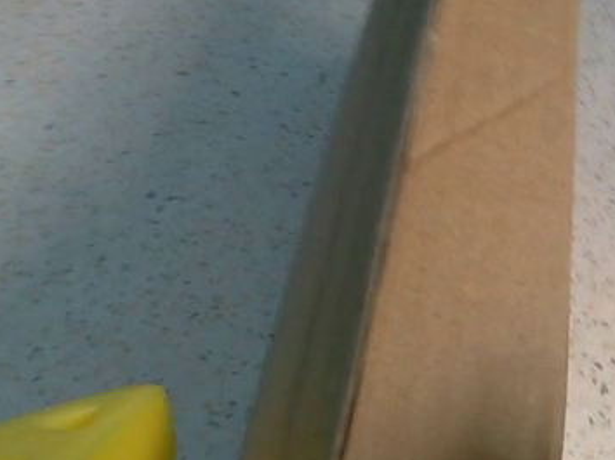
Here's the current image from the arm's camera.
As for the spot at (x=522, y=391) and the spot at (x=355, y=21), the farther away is the spot at (x=355, y=21).
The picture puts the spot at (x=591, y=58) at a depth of 36.4 cm.
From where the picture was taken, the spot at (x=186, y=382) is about 28.3 cm away.
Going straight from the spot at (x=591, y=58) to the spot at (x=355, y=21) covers 13.8 cm.
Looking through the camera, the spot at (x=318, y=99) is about 35.5 cm away.
